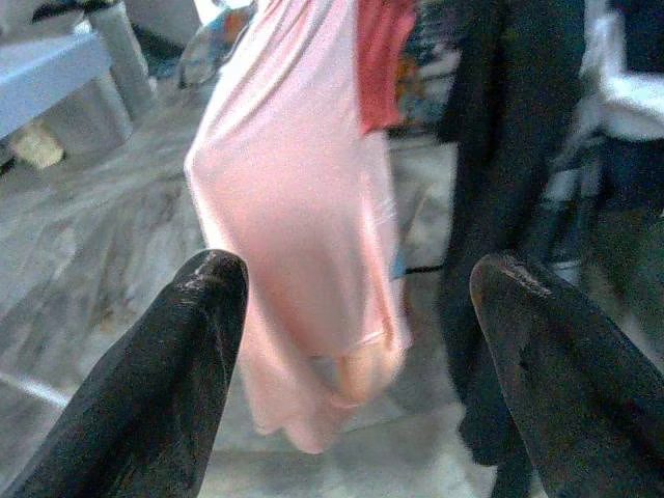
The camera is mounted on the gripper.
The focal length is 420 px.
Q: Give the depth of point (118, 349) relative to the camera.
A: Approximately 6.4 cm.
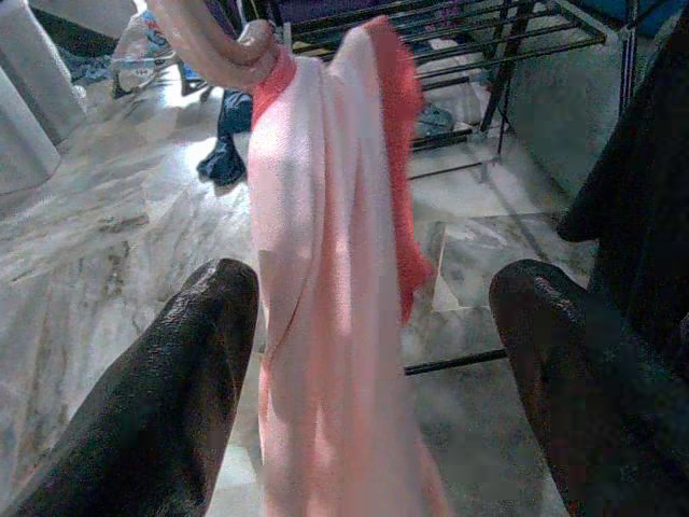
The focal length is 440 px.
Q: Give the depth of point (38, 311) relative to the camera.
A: Approximately 106.0 cm.
